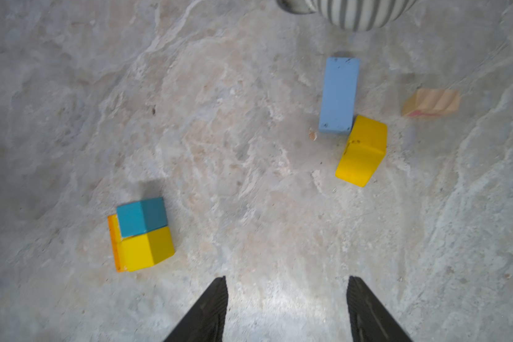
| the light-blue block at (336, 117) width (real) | 29 millimetres. |
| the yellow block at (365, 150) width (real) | 30 millimetres. |
